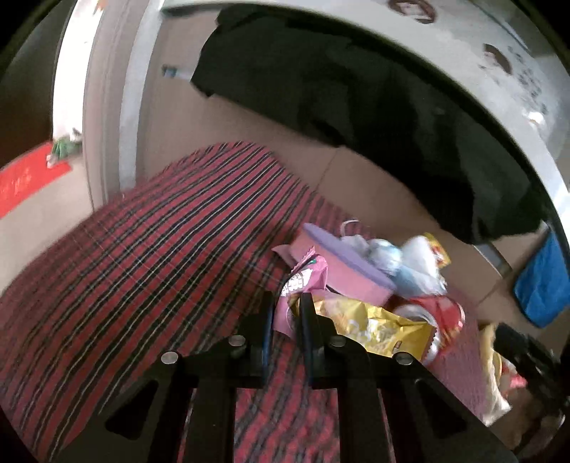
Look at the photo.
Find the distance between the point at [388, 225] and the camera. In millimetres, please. Roughly 332 mm.
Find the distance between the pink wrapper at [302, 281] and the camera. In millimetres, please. Roughly 122 mm.
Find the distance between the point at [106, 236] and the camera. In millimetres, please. Roughly 152 mm.
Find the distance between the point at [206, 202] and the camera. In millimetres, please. Roughly 230 mm.
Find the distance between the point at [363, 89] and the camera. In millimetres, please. Roughly 223 mm.
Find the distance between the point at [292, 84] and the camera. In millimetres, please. Roughly 244 mm.
